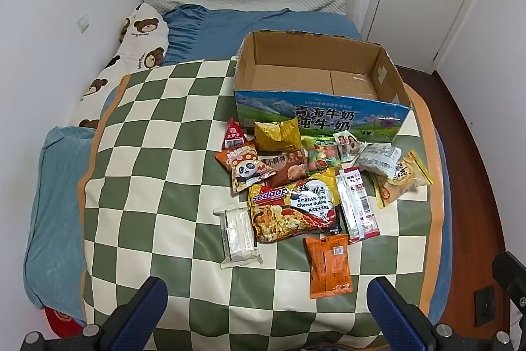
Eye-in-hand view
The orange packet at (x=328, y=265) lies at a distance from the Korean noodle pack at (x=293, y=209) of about 82mm.
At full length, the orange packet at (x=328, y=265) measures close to 77mm.
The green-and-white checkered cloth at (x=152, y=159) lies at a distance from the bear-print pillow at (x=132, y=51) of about 1183mm.
